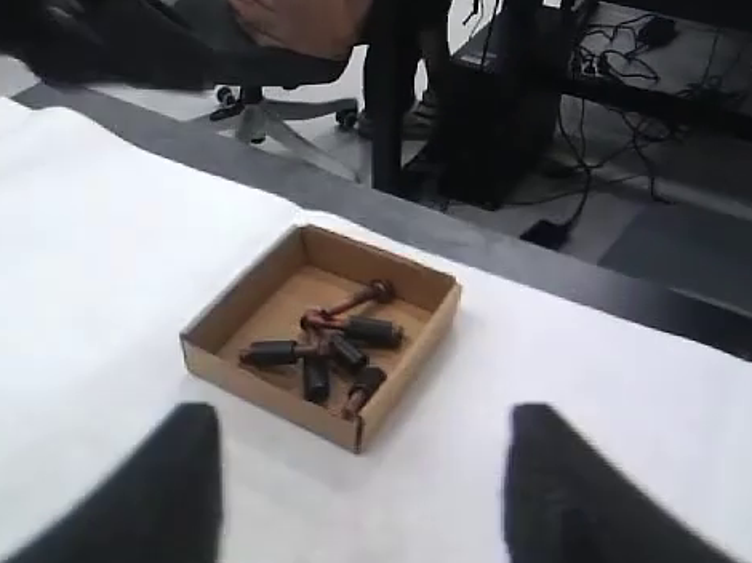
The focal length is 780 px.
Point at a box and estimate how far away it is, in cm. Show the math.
Pixel: (240, 311)
Edge pixels: (235, 281), (418, 373)
Size in the image = sqrt((418 - 235)**2 + (373 - 281)**2) = 205 px
Actual size ~ 15.7 cm
Distance = focal length * actual size / size in the image = 780 * 15.7 / 205 = 59.7 cm
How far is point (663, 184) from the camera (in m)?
1.982
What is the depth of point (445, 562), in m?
0.470
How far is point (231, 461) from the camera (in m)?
0.520
